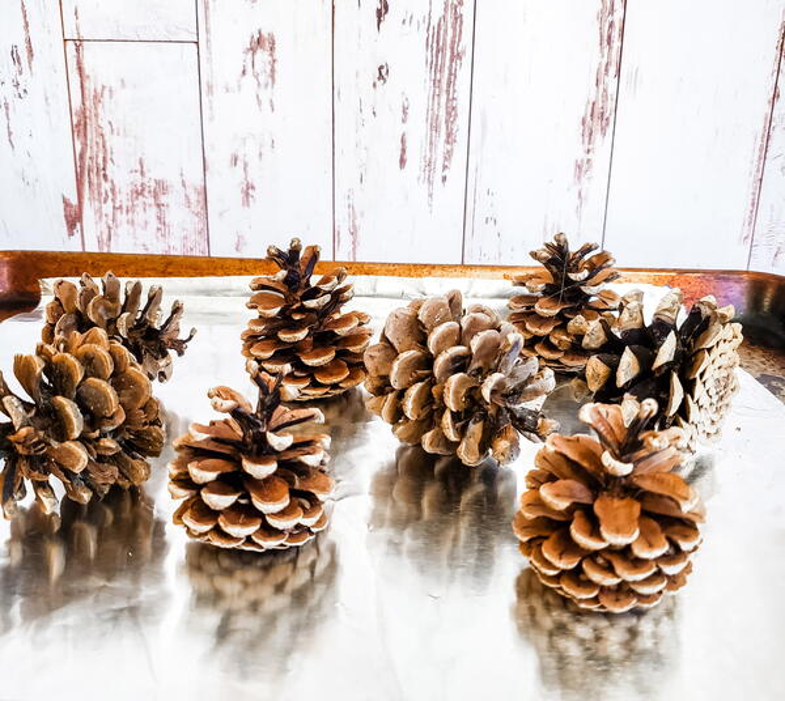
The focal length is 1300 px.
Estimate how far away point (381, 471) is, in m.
0.49
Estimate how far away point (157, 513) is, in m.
0.45
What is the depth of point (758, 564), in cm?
42.9
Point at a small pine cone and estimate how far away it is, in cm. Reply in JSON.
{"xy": [610, 512], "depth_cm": 38.7}
